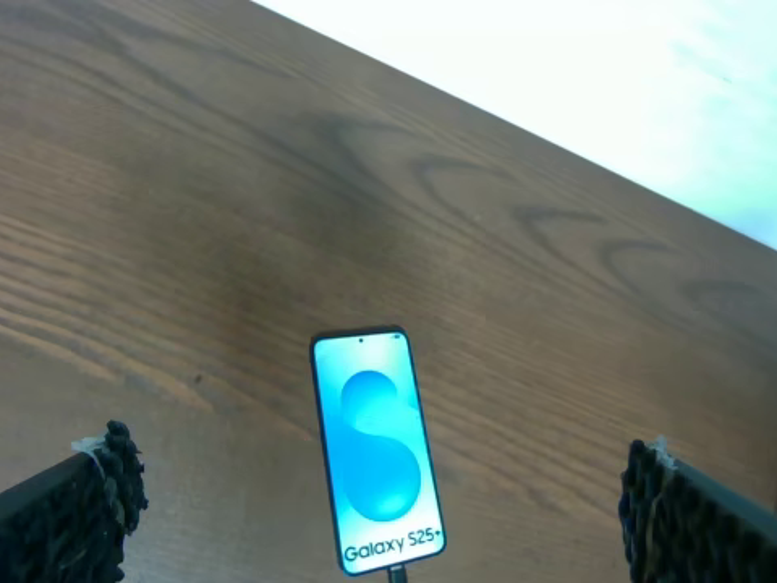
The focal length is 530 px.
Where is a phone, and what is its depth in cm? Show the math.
Position in the image: (384, 494)
Endpoints: (324, 456), (427, 440)
Apparent size = √((427 − 324)² + (456 − 440)²) = 104 px
Physical size ≈ 7.4 cm
Distance from the camera = focal length × physical size / apparent size = 530 × 7.4 / 104 = 37.7 cm
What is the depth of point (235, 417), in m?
0.349
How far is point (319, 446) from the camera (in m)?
0.360
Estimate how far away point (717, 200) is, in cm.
56.2
